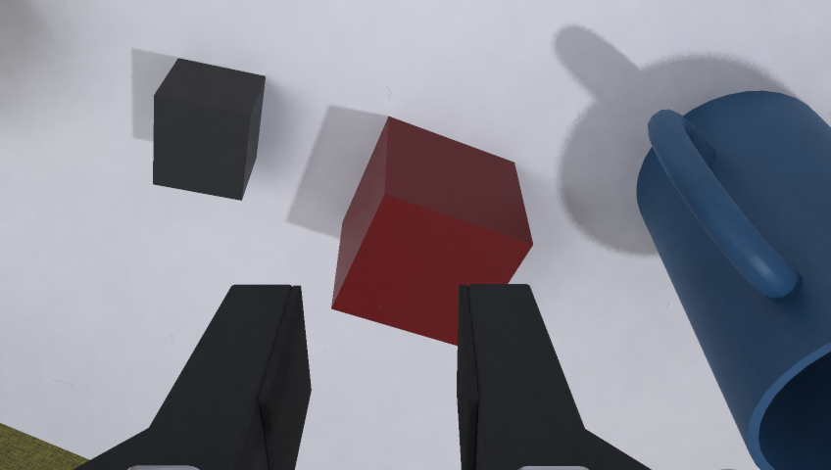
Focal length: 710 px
- The block @ 427,231, left or right of the fingertips, and how much? Measure in mm.
- Right 7 mm.
- From the camera, how far is the block @ 427,231? Measure in mm.
- 225 mm.
- I need to know which of the mug and the spot at 699,90 is closer to the gripper fingertips.
- The mug.
